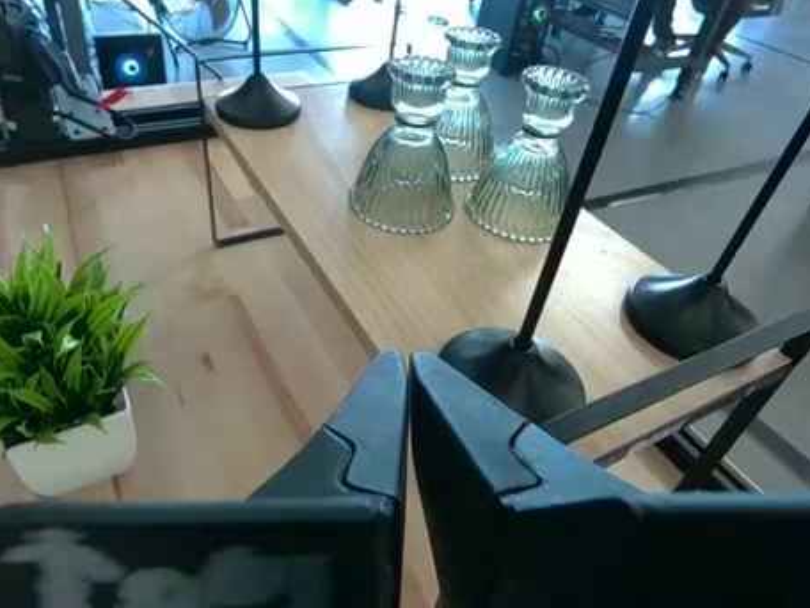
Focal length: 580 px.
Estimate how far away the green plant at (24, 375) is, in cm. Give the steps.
Physical size ~ 9.1 cm
Endpoints: (14, 260), (31, 439)
Size in the image = sqrt((31 - 14)**2 + (439 - 260)**2) = 180 px
Depth = focal length * physical size / size in the image = 580 * 9.1 / 180 = 29.3 cm
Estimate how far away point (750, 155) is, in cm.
287.5
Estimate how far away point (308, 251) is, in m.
0.33
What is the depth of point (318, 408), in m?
0.42
